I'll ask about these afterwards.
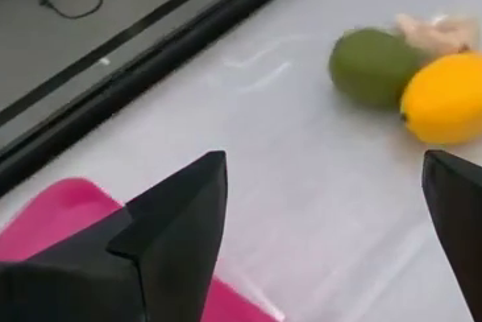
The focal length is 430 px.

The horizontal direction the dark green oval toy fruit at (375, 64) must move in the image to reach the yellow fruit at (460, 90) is right.
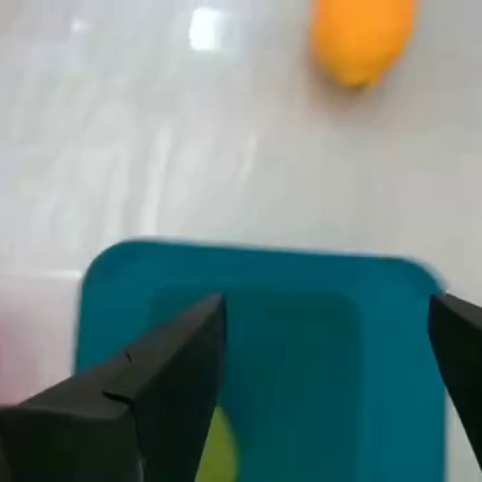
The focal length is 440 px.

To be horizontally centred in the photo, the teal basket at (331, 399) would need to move left.
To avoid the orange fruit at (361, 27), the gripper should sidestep left.
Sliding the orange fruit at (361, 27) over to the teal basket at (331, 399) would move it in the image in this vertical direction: down.
